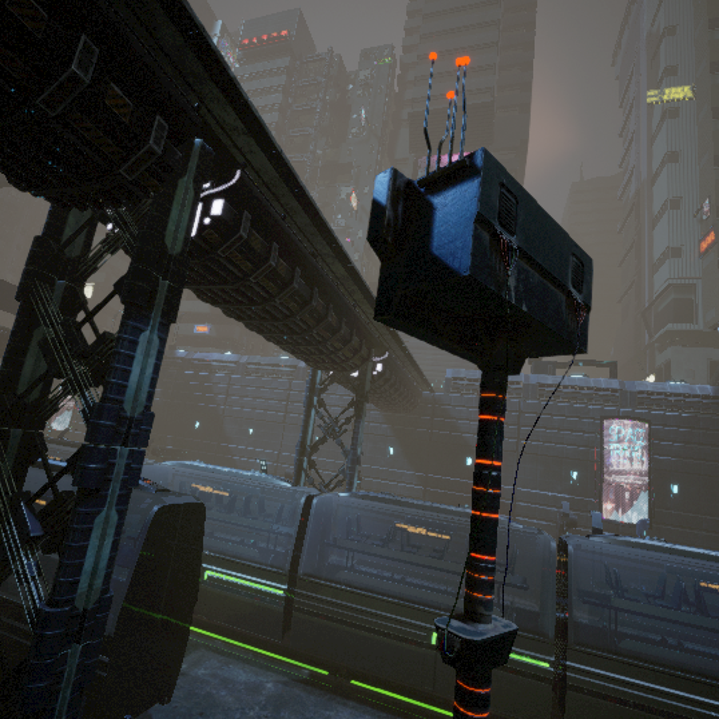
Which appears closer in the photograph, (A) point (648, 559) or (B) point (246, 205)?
(B) point (246, 205)

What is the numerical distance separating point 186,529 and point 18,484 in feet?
13.2

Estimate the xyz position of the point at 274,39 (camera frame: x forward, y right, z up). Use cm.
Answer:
(5979, -1192, 4462)

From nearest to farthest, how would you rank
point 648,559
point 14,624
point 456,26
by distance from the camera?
point 14,624 → point 648,559 → point 456,26

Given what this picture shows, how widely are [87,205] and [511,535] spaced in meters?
29.5

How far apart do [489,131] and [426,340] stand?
169ft

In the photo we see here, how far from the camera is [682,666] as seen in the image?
38.3ft

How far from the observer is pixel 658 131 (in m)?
56.1

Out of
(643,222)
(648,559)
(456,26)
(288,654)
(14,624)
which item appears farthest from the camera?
(643,222)

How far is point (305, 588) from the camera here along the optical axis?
14.4 metres

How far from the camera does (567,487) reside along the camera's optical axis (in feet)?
93.9

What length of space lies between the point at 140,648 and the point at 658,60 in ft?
258

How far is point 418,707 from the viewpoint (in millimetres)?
13324

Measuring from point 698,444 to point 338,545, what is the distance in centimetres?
2491

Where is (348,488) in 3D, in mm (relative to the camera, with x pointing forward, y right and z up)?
(18829, -525, -5709)

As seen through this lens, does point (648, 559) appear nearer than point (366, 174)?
Yes

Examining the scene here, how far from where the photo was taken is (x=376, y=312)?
4.38 meters

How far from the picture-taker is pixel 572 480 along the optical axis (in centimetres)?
2862

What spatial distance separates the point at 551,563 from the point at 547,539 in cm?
120

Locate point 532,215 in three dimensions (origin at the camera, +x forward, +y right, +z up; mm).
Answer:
(4468, 1761, 1466)

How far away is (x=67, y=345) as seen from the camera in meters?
7.44

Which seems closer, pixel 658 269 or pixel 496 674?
pixel 496 674

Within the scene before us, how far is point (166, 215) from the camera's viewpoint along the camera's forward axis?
7.55 meters
